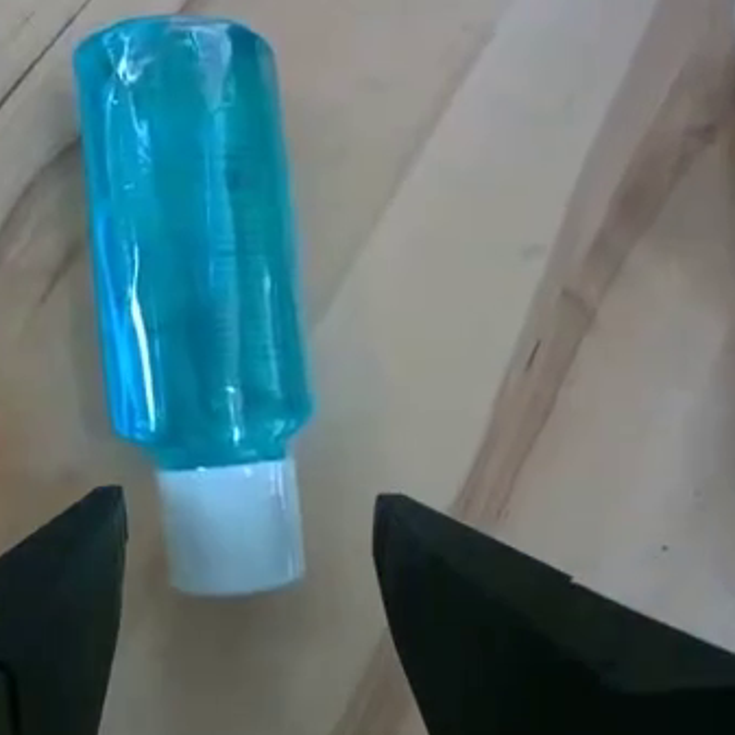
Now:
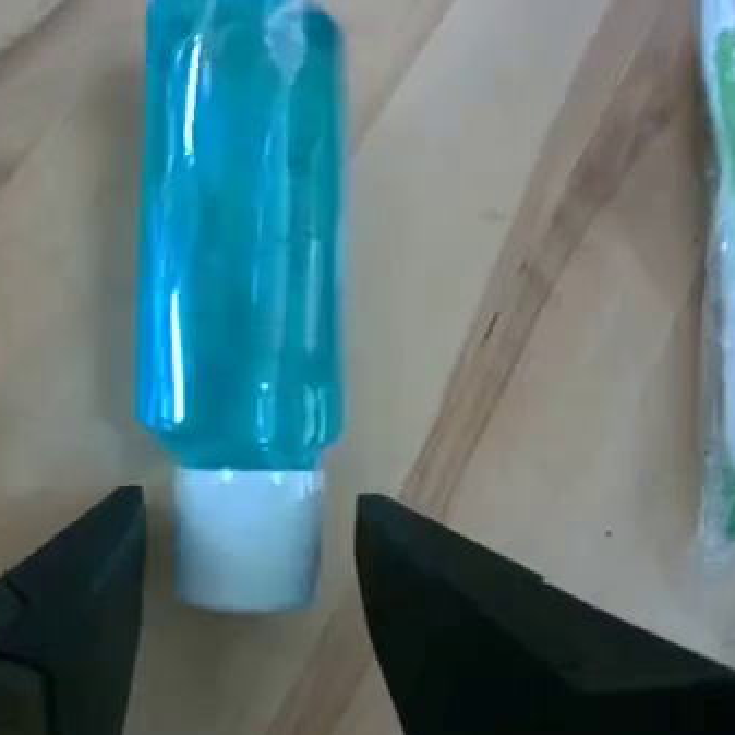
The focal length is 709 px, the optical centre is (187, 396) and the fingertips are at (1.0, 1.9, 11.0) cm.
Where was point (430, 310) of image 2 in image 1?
[472, 343]
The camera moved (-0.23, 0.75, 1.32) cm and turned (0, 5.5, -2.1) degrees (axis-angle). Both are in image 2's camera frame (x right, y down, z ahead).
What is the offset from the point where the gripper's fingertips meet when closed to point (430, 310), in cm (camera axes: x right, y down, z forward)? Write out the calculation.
Same point in image 1: (472, 343)
Lens distortion: small
Corrected for the turn = (472, 343) rotated by (0, -5.5, 2.1) degrees = (397, 354)
Parallax in y = 354 - 310 = 44 px
Pixels from centre = 354 - 396 = -42 px
Depth = (focal length × move down - pixels from centre × move ahead) / parallax = (709 × 0.75 - (-42) × 1.32) / 44 = (531.75 - (-55.44)) / 44 = 587.19 / 44 = 13.3 cm
Right of the camera = (x - centre x) × depth / focal length = (430 - 187) × 13.3 / 709 = 4.6 cm
Down from the camera = (y - centre y) × depth / focal length = (310 - 396) × 13.3 / 709 = -1.6 cm
From the fingertips = (right, down, depth) - fingertips = (4.6, -1.6, 13.3) - (1.0, 1.9, 11.0) = (3.6, -3.5, 2.3) cm
Would closing now pinch that exact spot? no
